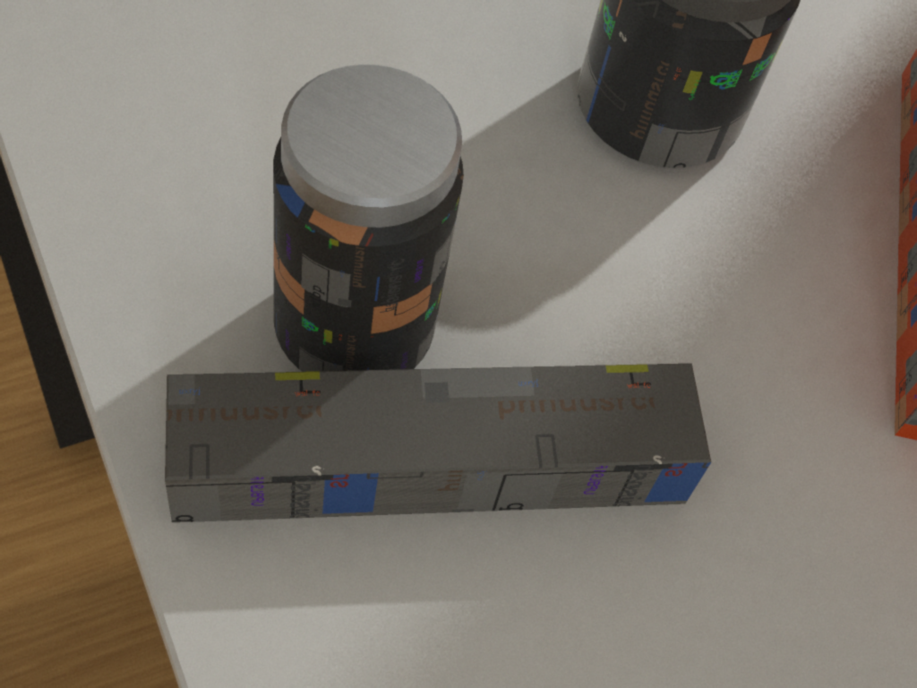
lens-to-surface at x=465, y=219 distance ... 585 mm
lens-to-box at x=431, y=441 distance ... 487 mm
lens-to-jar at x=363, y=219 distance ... 438 mm
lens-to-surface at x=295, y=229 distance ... 456 mm
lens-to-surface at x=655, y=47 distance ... 548 mm
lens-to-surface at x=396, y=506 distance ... 505 mm
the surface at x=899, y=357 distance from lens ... 568 mm
